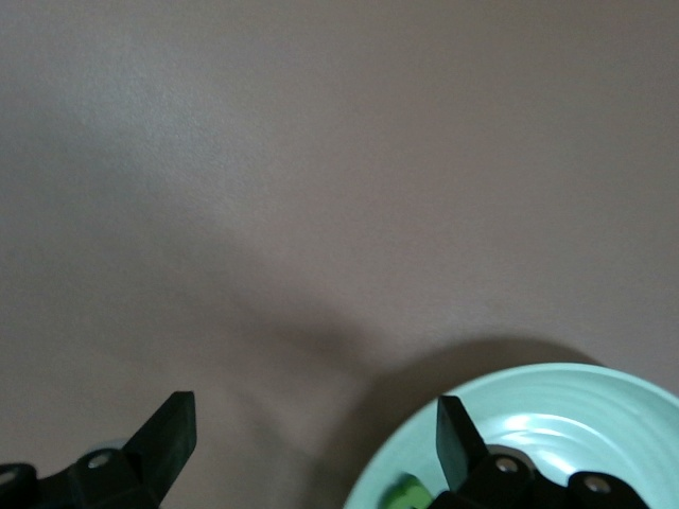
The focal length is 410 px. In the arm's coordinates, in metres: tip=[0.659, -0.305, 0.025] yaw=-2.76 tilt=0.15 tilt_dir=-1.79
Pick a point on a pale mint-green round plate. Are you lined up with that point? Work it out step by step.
Pale mint-green round plate: at (578, 418)
Going straight down, the gripper lands at: (315, 392)
Error right in the picture ≈ 0.127 m
Error up in the picture ≈ -0.016 m
Picture right, in the arm's axes = (cos(yaw), sin(yaw)) = (cos(-2.76), sin(-2.76)) = (-0.928, -0.372)
Picture up, in the arm's axes = (-sin(yaw), cos(yaw)) = (0.372, -0.928)
Move = error right * picture right + error up * picture up = 0.127 * (-0.928, -0.372) + (-0.016) * (0.372, -0.928) = (-0.124, -0.032) m
New position = tip + move = (0.659, -0.305) + (-0.124, -0.032) = (0.535, -0.337) m
Length of the move = sqrt((-0.124)^2 + (-0.032)^2) = 0.128 m
Lined up (within 0.02 m)? 0.128 >= 0.02, so no
